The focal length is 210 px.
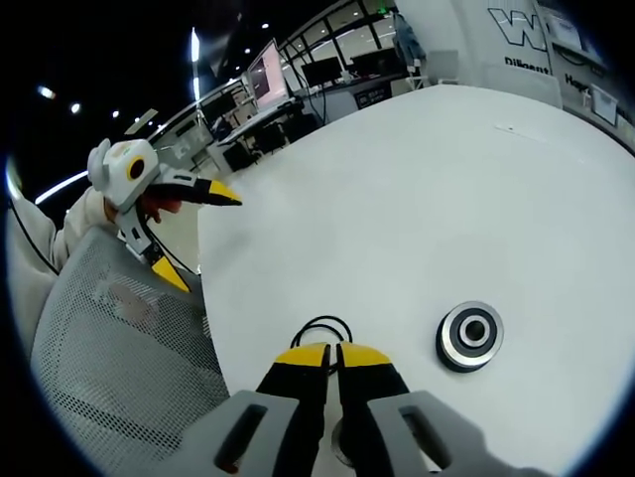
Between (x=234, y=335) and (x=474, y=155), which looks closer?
(x=234, y=335)

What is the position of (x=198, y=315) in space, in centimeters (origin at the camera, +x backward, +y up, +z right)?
(-22.2, -9.2, -16.6)

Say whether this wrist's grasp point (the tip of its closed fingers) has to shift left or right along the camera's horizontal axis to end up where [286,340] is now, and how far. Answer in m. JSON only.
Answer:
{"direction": "left", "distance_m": 0.037}

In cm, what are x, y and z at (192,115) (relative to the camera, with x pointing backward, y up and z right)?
(-405.8, 349.6, -368.4)

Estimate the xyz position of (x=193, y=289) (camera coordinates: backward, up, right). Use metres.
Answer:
(-0.246, -0.064, -0.187)

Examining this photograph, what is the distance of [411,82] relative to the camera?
5.483 ft

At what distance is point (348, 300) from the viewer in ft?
0.526

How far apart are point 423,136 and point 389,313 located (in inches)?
12.60

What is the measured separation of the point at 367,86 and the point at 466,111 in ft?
5.942

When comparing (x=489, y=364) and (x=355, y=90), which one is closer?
(x=489, y=364)

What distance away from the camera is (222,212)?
0.388 meters

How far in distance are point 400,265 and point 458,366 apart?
0.310ft

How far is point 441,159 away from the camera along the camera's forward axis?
24.6 cm

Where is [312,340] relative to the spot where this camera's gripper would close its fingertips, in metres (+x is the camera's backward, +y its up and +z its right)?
(-0.022, -0.011, -0.016)

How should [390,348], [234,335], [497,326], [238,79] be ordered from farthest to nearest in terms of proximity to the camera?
[238,79], [234,335], [390,348], [497,326]

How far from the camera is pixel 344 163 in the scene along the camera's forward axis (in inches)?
12.87

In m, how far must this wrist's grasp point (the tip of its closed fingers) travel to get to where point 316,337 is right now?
0.027

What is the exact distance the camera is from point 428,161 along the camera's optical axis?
253 mm

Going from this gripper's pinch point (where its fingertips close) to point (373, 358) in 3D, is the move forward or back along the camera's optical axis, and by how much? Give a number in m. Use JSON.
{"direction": "back", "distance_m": 0.044}

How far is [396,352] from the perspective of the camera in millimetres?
120

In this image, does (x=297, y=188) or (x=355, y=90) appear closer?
(x=297, y=188)

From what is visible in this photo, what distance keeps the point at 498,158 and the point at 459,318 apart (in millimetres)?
256

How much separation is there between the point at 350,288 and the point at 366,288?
13 mm

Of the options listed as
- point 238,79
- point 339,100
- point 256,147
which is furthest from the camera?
point 238,79

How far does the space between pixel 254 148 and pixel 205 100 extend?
113.54 inches

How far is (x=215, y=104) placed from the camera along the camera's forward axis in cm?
265.1

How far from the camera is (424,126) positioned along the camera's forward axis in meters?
0.344
